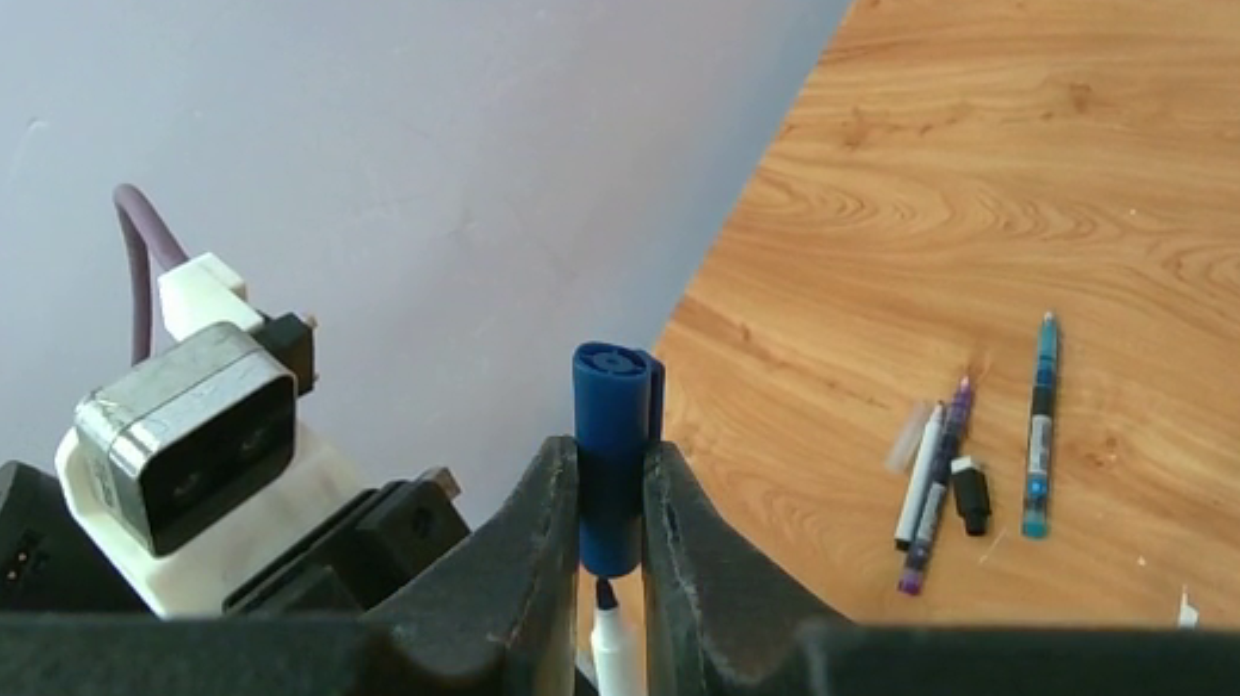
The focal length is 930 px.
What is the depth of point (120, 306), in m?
0.674
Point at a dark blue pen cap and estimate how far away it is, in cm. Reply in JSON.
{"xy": [611, 449], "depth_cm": 13.6}
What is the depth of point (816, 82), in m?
0.774
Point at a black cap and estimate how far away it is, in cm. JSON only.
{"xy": [969, 494], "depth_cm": 45.8}
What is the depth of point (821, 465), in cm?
56.3
